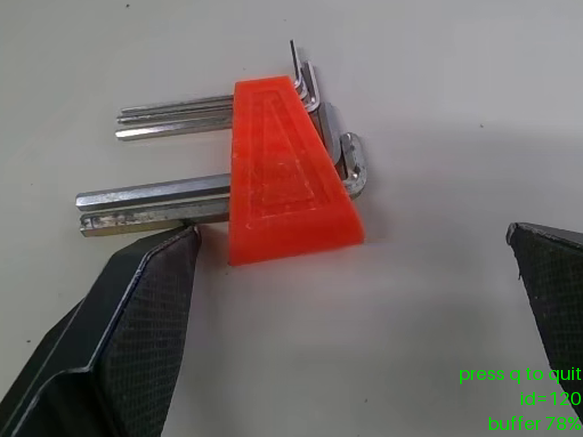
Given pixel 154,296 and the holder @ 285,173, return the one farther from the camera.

the holder @ 285,173

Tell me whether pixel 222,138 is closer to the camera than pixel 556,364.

nope

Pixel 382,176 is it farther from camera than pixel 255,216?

yep

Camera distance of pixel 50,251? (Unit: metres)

0.103 m

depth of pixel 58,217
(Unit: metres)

0.106 m

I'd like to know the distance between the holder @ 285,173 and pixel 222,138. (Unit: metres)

0.028 m

